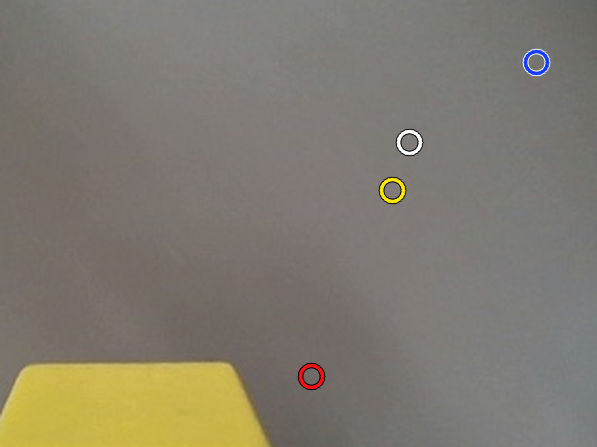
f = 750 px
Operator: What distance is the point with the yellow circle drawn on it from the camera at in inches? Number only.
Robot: 18.5
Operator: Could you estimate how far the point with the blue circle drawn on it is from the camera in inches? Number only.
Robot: 18.1
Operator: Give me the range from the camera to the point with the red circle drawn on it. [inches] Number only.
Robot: 19.2
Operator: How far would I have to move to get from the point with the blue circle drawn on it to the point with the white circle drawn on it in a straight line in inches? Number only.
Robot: 3.3
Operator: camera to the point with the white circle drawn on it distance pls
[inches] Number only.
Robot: 18.3
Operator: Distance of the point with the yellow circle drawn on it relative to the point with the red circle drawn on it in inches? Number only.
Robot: 5.2
